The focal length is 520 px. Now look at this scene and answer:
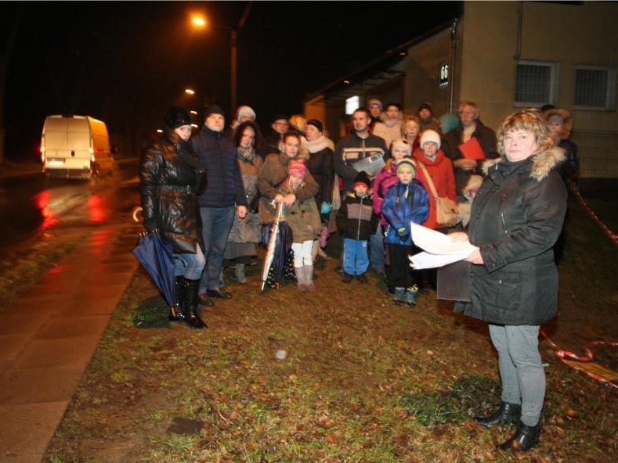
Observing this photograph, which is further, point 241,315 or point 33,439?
point 241,315

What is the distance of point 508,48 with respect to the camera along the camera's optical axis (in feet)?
54.0

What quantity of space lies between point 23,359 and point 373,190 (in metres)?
4.41

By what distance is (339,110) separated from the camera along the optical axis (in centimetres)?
3145

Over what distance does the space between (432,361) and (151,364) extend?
2.56 meters

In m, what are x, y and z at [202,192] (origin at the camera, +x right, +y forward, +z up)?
(-1.12, 5.45, 0.41)

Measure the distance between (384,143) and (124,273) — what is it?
410cm

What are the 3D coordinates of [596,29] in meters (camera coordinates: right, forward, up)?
(9.60, 17.19, 6.76)

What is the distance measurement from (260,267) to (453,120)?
373 cm

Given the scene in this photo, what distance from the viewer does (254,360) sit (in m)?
4.58

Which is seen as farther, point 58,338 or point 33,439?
point 58,338

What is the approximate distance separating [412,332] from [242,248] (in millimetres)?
2446

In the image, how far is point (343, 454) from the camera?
11.0 ft

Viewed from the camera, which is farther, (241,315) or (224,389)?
(241,315)

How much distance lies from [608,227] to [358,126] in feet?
22.0

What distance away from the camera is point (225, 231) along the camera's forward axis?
6097mm

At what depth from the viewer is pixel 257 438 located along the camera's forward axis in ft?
11.3

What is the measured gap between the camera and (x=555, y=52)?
1695cm

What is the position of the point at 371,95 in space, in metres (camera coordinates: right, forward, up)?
(3.04, 25.15, 6.64)

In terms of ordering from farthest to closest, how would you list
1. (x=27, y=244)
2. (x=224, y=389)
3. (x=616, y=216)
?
(x=616, y=216), (x=27, y=244), (x=224, y=389)

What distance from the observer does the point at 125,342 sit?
4.80 m

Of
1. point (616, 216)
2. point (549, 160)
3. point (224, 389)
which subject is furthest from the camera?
point (616, 216)

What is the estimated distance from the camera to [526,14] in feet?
54.0
